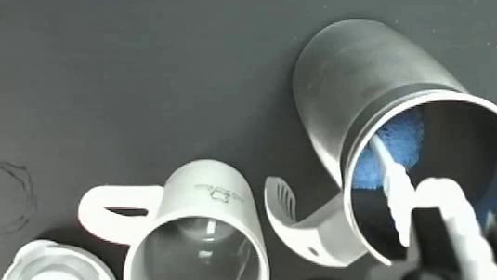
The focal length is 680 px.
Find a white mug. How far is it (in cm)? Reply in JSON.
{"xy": [195, 267], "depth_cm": 49.2}
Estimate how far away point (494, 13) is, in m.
0.515
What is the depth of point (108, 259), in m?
0.530
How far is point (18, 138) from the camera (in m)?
0.493
